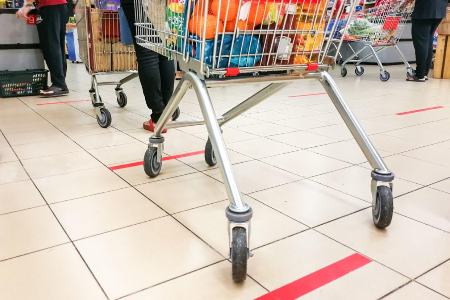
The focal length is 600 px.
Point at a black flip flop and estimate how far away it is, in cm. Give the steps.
Position in the image: (55, 92)
Endpoints: (39, 94), (68, 90)
Apparent span = sqrt((68 - 39)^2 + (94 - 90)^2) = 29 px
Physical span: about 20.9 cm
Distance from the camera = focal length * physical span / apparent span = 600 * 20.9 / 29 = 432.4 cm
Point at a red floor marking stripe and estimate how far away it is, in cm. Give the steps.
Position in the image: (163, 159)
Endpoints: (109, 169), (204, 151)
Apparent span = sqrt((204 - 109)^2 + (169 - 151)^2) = 97 px
Physical span: about 40.2 cm
Distance from the camera = focal length * physical span / apparent span = 600 * 40.2 / 97 = 248.7 cm
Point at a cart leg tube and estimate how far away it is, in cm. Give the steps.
Position in the image: (353, 124)
Endpoints: (321, 72), (384, 173)
Apparent span = sqrt((384 - 321)^2 + (173 - 72)^2) = 119 px
Physical span: about 38.9 cm
Distance from the camera = focal length * physical span / apparent span = 600 * 38.9 / 119 = 196.1 cm
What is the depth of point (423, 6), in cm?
487.8
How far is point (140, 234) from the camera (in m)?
1.91
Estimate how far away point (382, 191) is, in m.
1.91
